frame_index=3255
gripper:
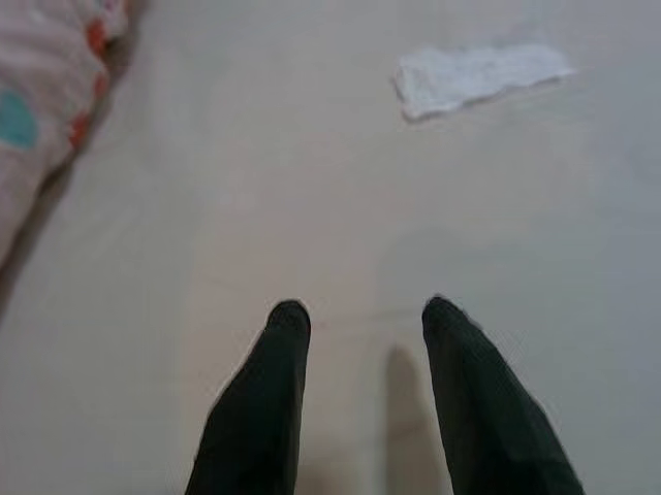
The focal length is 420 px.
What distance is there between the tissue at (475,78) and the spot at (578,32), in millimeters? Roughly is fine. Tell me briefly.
69 millimeters or so.
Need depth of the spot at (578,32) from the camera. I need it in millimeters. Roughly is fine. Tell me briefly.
Somewhere near 240 millimeters.
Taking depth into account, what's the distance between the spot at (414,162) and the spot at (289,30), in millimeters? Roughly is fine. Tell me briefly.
roughly 185 millimeters
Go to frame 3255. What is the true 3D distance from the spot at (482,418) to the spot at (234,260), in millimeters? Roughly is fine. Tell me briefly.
140 millimeters
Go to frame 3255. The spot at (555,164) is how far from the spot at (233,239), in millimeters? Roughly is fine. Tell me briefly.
Around 146 millimeters.
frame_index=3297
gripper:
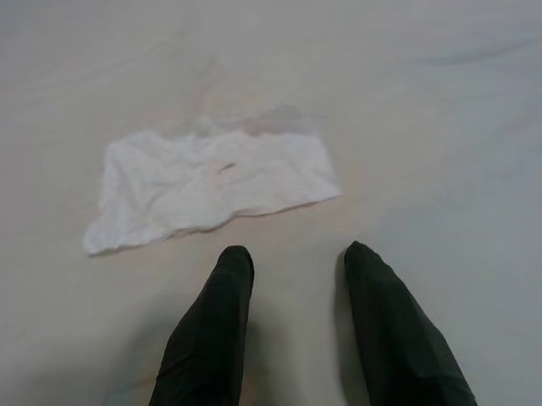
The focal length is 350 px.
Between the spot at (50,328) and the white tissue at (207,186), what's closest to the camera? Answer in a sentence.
The spot at (50,328) is nearer.
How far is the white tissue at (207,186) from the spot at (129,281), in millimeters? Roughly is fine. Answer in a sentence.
I'd say 39 millimeters.
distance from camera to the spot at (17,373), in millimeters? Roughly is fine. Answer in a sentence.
It's 90 millimeters away.
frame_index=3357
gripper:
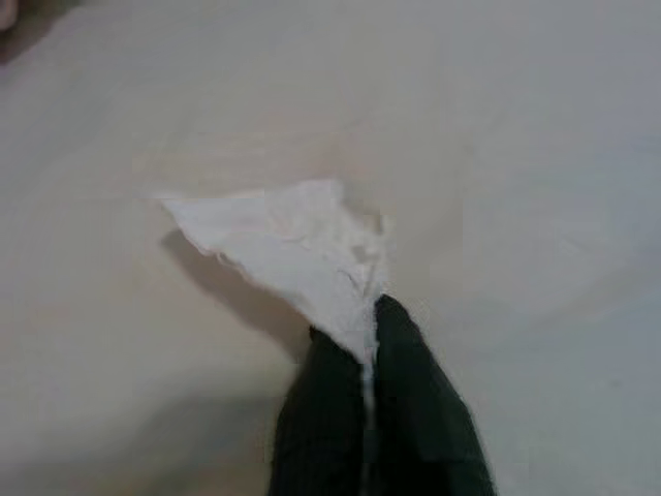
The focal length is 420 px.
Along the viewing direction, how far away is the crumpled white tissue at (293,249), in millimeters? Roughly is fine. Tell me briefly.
Depth: 112 millimeters.
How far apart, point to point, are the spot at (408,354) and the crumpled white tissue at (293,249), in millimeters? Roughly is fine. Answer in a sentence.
That's roughly 49 millimeters.
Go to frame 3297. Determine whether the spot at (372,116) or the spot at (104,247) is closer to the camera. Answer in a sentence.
The nearer one is the spot at (104,247).
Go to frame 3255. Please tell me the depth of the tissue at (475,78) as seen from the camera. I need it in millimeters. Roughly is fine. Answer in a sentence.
The depth is 232 millimeters.
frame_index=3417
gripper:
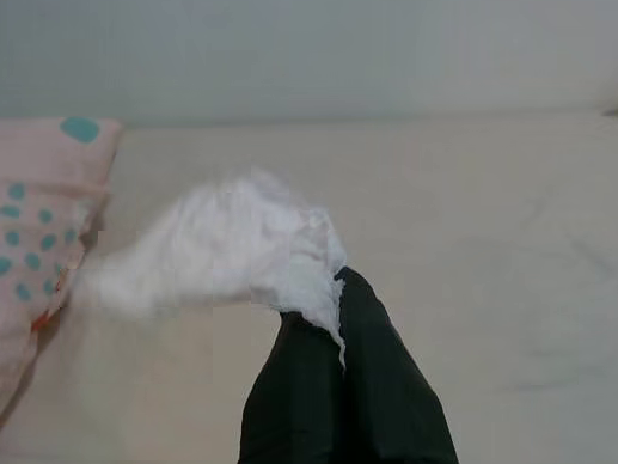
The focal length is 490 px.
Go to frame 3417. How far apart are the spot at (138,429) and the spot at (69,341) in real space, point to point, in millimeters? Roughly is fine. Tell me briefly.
Approximately 112 millimeters.
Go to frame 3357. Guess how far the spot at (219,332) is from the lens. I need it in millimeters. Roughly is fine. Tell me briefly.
Roughly 107 millimeters from the viewpoint.
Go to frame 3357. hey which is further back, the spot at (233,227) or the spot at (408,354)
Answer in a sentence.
My answer is the spot at (233,227).
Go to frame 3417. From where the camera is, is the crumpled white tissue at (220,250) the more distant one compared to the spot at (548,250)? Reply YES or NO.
NO
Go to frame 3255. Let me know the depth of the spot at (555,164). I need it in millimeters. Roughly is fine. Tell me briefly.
Around 181 millimeters.
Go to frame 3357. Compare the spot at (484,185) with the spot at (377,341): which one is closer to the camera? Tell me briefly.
The spot at (377,341), by the look of it.
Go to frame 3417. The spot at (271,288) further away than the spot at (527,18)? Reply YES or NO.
NO
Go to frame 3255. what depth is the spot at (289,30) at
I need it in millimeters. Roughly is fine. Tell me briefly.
318 millimeters or so.
